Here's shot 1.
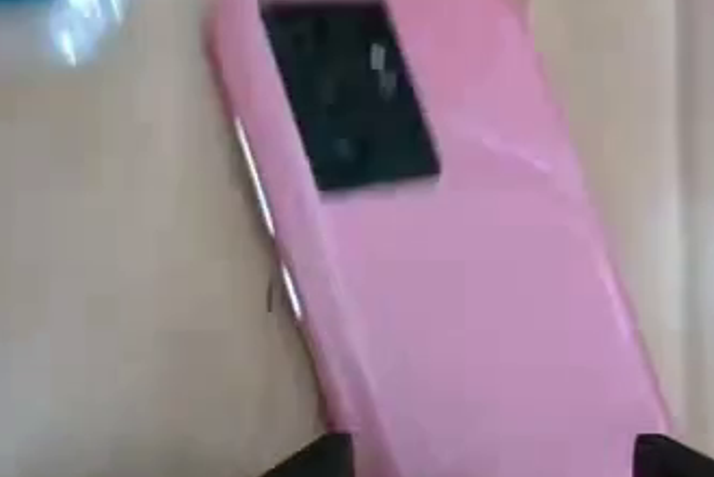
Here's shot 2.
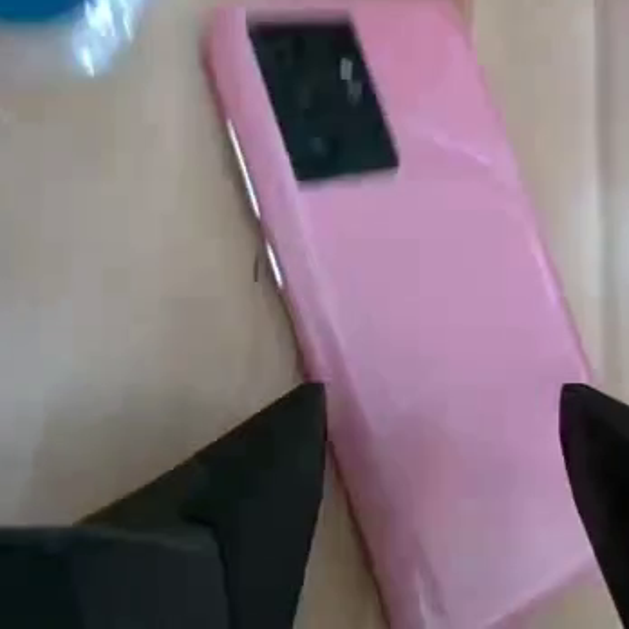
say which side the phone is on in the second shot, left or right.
right
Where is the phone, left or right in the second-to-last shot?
right
